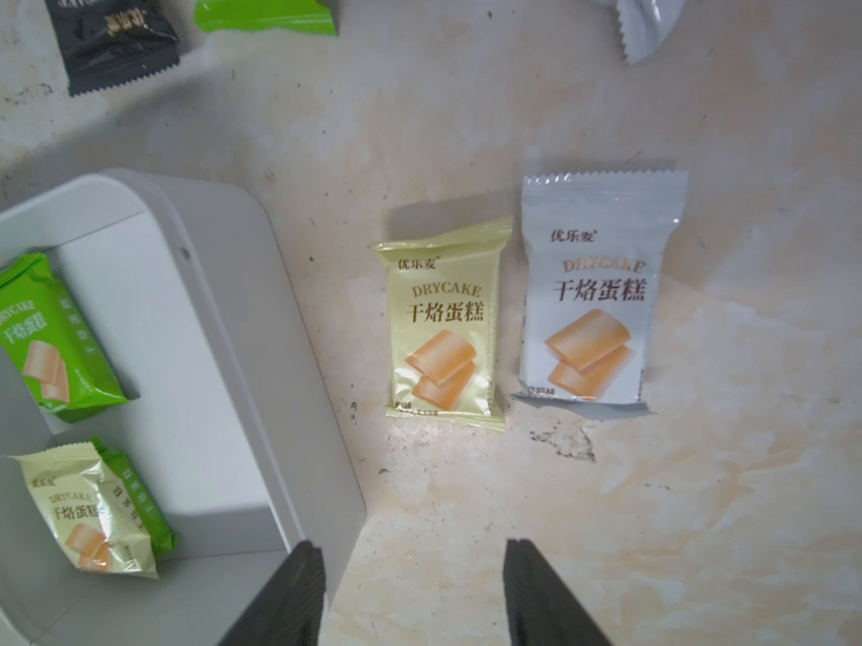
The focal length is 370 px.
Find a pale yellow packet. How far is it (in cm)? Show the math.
Position in the image: (81, 496)
Edges: (55, 447), (121, 572)
Span in the image = sqrt((121 - 55)**2 + (572 - 447)**2) = 141 px
True span ~ 7.3 cm
Distance = focal length * true span / span in the image = 370 * 7.3 / 141 = 19.2 cm
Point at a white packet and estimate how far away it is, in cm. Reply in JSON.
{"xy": [600, 223], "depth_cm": 13.2}
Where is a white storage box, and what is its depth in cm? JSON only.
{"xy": [194, 444], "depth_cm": 20.3}
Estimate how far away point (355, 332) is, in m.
0.173
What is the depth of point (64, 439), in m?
0.213
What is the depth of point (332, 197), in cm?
15.7
